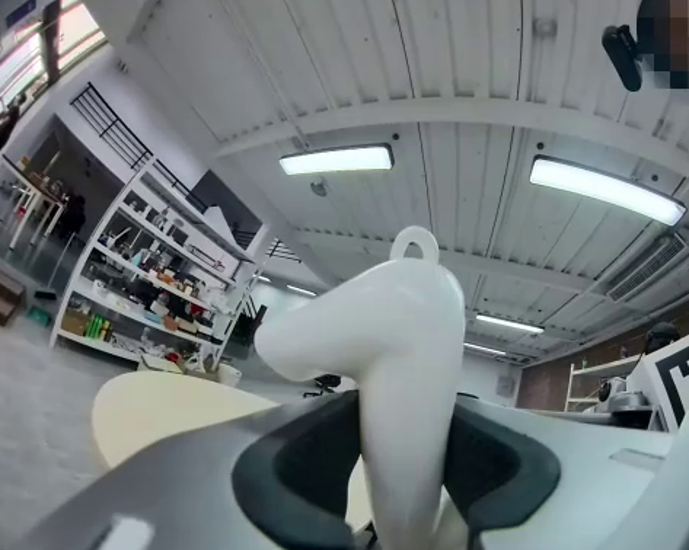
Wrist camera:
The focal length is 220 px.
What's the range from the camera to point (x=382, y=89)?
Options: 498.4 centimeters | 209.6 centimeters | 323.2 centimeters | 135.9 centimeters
135.9 centimeters
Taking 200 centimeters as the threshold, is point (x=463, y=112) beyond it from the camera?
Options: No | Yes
No
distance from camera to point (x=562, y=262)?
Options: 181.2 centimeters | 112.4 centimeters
181.2 centimeters
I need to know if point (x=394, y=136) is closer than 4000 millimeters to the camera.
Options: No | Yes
Yes
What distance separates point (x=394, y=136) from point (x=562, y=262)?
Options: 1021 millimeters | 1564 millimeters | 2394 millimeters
2394 millimeters
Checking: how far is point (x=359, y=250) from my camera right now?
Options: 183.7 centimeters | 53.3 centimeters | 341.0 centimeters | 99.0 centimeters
341.0 centimeters
